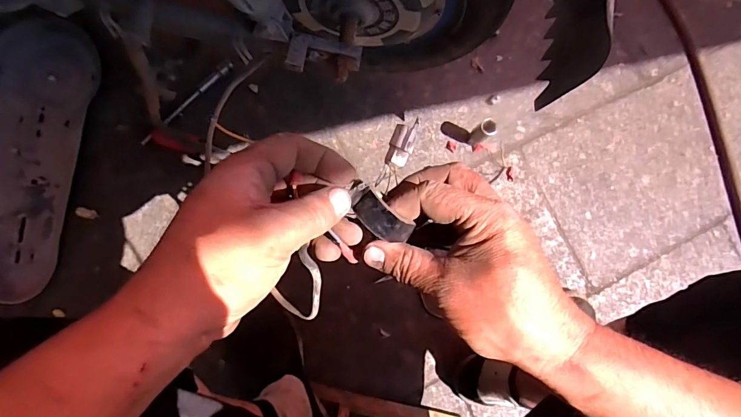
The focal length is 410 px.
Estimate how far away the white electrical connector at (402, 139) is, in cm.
32.6
